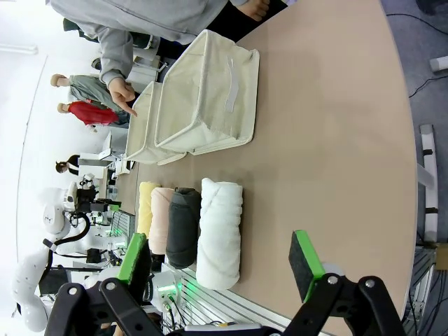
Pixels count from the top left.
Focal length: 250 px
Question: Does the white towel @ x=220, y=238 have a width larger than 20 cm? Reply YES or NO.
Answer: NO.

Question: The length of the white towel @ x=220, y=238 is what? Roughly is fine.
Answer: Around 21 cm.

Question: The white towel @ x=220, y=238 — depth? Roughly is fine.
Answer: Around 46 cm.

